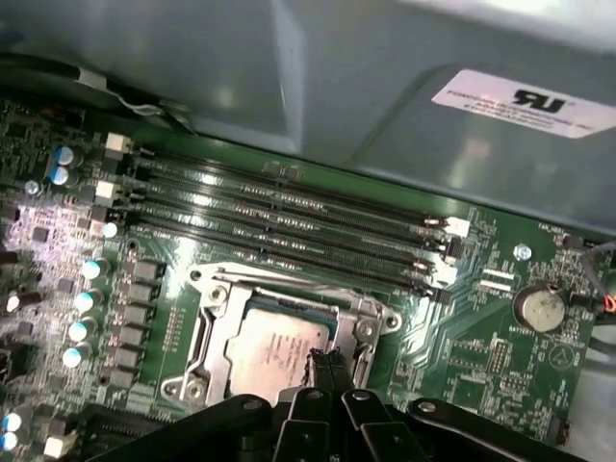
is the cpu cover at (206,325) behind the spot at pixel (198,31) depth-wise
yes
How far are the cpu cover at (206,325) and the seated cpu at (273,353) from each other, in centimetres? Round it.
About 3 cm, straight-line.
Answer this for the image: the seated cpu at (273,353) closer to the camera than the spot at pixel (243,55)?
no
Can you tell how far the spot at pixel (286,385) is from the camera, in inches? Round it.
Looks like 7 in.
